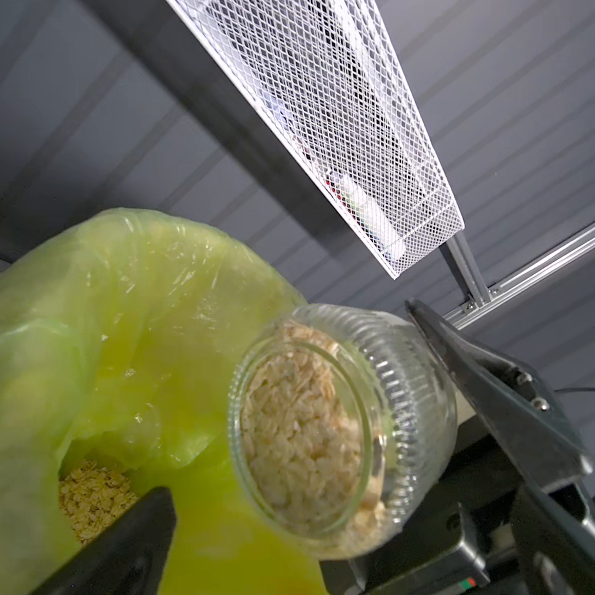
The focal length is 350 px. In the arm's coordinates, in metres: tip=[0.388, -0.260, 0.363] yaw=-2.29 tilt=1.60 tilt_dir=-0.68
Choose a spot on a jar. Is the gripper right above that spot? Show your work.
Jar: at (343, 424)
Going straight down, the gripper lands at: (342, 502)
Error right in the image ≈ -0.011 m
Error up in the image ≈ 0.012 m
Image right, in the arm's axes = (cos(yaw), sin(yaw)) = (cos(-2.29), sin(-2.29)) = (-0.659, -0.752)
Image up, in the arm's axes = (-sin(yaw), cos(yaw)) = (0.752, -0.659)
Move = error right × image right + error up × image up = -0.011 × (-0.659, -0.752) + 0.012 × (0.752, -0.659) = (0.016, 0.000) m
Target = tip + move = (0.388, -0.260) + (0.016, 0.000) = (0.404, -0.260) m
Length of the move = √(0.016² + 0.000²) = 0.016 m
Lined up (within 0.02 m)? 0.016 < 0.02, so yes
